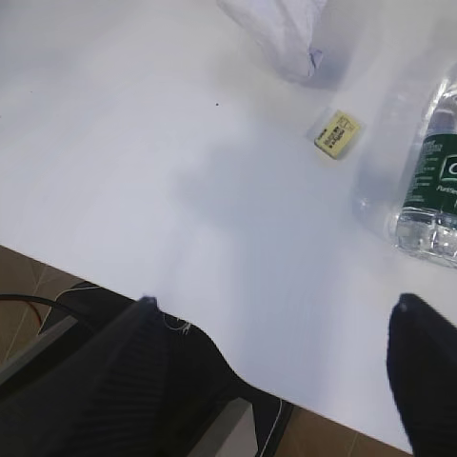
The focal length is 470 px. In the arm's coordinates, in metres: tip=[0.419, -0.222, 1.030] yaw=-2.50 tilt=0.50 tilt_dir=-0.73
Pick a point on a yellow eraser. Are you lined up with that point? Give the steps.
Yellow eraser: at (338, 133)
Spot straight below the gripper: (300, 262)
Gap right in the image ≈ 0.031 m
Gap up in the image ≈ 0.099 m
Image right, in the arm's axes = (cos(yaw), sin(yaw)) = (cos(-2.50), sin(-2.50)) = (-0.801, -0.598)
Image up, in the arm's axes = (-sin(yaw), cos(yaw)) = (0.598, -0.801)
Move = gap right · image right + gap up · image up = 0.031 · (-0.801, -0.598) + 0.099 · (0.598, -0.801) = (0.034, -0.098) m
New position = tip + move = (0.419, -0.222) + (0.034, -0.098) = (0.453, -0.320) m
Length of the move = √(0.034² + (-0.098)²) = 0.104 m
Lined up (within 0.02 m)? 0.104 ≥ 0.02, so no
